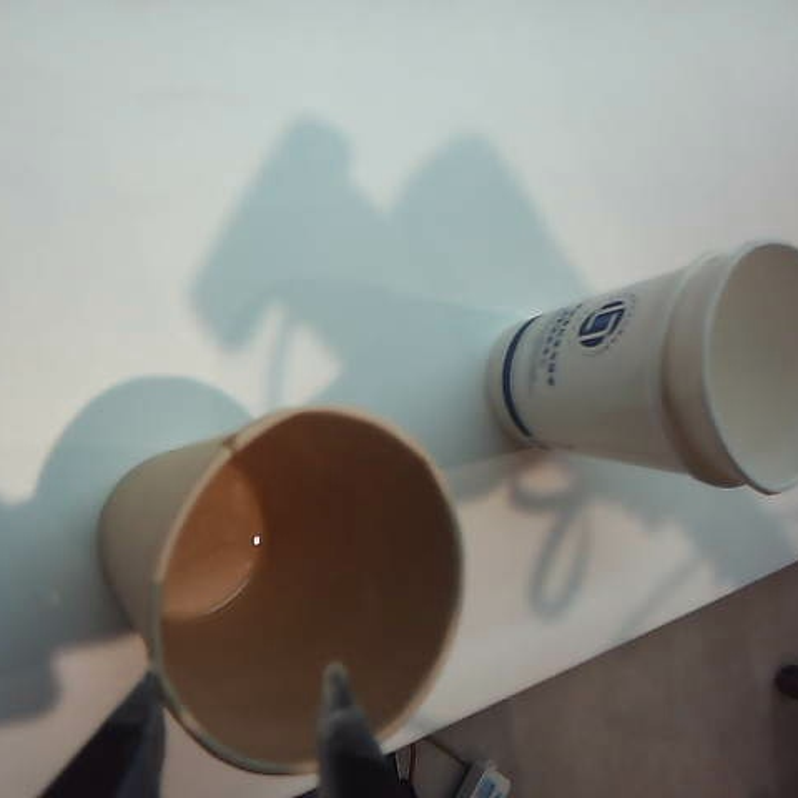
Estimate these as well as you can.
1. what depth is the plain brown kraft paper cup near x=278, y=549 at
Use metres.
0.241 m.
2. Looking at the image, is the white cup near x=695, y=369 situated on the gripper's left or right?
Right.
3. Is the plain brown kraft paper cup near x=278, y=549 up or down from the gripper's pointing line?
Down.
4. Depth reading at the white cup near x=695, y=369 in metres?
0.215 m.
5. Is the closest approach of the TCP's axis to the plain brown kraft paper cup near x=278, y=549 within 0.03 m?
No.
